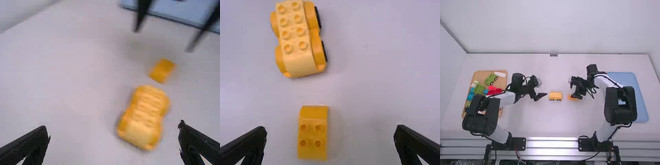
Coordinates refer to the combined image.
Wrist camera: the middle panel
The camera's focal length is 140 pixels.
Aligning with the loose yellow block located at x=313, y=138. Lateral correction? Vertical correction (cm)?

1.9 cm left, then 4.1 cm down

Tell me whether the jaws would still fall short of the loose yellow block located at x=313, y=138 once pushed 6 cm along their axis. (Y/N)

N

